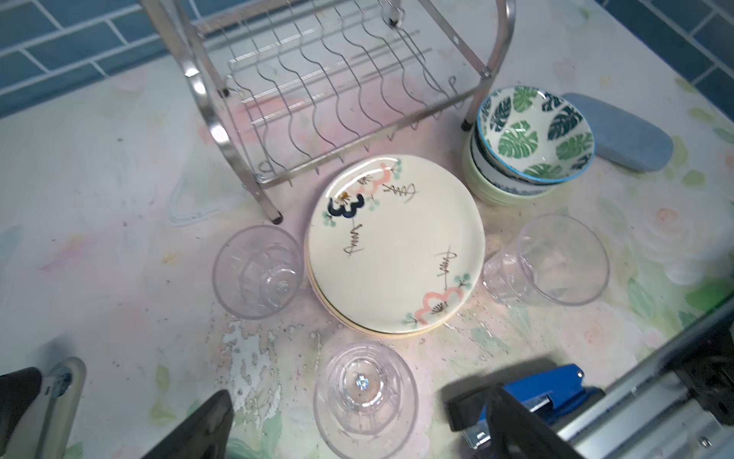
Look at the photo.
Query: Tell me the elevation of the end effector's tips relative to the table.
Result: The fingertips are 8.5 inches off the table.
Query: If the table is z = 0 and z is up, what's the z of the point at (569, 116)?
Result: The point at (569, 116) is 3.4 inches above the table.
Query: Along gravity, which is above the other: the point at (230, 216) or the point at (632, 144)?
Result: Of the point at (230, 216) and the point at (632, 144), the point at (632, 144) is higher.
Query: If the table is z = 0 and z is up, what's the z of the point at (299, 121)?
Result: Relative to the table, the height of the point at (299, 121) is 0.0 inches.
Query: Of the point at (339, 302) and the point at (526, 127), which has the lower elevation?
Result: Of the point at (339, 302) and the point at (526, 127), the point at (339, 302) is lower.
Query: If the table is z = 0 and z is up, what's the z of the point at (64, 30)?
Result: The point at (64, 30) is 2.0 inches above the table.
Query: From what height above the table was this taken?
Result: The lens's height over the table is 12.6 inches.
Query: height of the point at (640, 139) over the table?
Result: Measured up from the table, the point at (640, 139) is at 1.3 inches.
